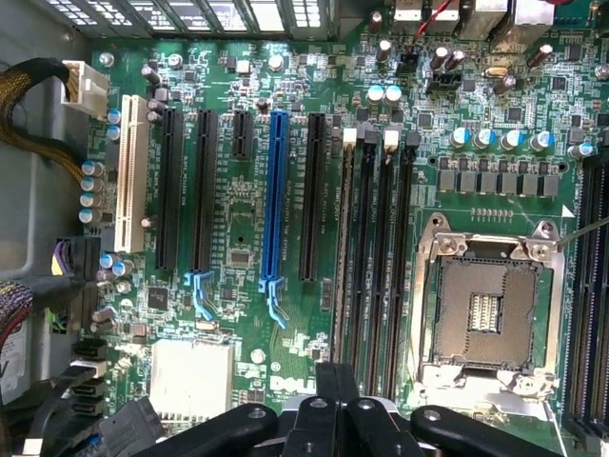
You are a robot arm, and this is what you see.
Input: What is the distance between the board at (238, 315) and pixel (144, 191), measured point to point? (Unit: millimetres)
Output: ~89 mm
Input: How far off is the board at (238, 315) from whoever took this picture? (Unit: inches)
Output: I'd say 8.5 in.
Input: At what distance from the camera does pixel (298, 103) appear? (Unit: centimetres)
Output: Roughly 20.8 cm.
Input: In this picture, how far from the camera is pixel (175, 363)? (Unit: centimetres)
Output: Maybe 20.8 cm.
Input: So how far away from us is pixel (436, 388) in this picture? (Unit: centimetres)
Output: Looks like 19.9 cm.
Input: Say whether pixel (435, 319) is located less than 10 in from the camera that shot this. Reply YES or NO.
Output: YES
